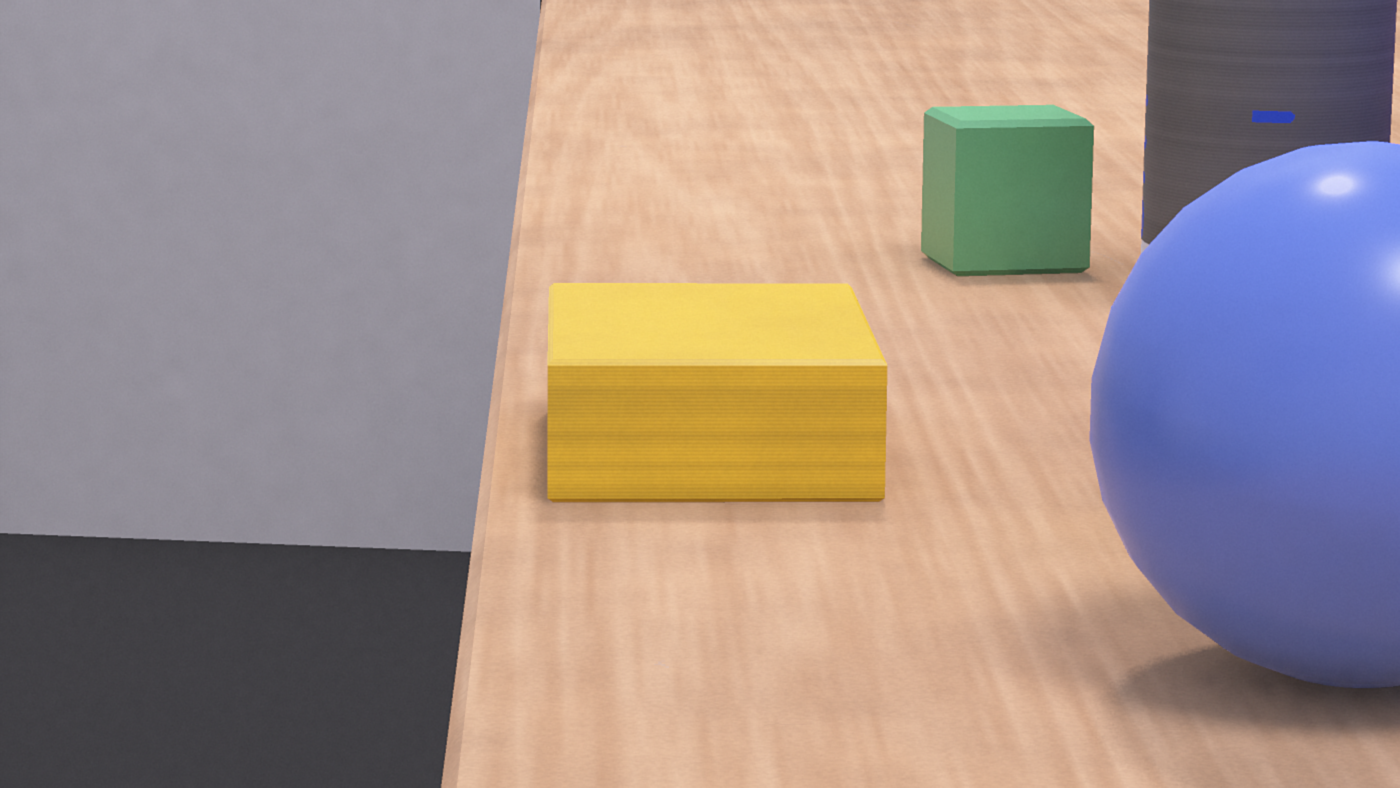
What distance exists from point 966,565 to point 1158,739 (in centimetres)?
8.2

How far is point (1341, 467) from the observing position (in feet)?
1.32

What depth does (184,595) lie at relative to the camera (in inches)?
137.93

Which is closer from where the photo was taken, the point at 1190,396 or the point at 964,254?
the point at 1190,396

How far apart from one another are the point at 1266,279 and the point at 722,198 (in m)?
0.42

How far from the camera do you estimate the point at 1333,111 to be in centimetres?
64.9

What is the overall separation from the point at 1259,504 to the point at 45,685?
2877mm

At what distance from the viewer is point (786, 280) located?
714 mm

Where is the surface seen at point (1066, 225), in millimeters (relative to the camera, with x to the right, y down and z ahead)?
(75, -34, 721)

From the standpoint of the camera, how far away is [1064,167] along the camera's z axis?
2.358 ft

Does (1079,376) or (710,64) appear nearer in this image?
(1079,376)

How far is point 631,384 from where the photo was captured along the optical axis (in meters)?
0.52

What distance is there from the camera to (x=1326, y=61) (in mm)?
646

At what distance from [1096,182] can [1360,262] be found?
0.45 meters

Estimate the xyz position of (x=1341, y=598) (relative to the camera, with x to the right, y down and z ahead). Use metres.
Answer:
(0.074, 0.024, 0.408)

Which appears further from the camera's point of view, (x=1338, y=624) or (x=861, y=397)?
(x=861, y=397)

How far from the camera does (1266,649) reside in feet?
1.38
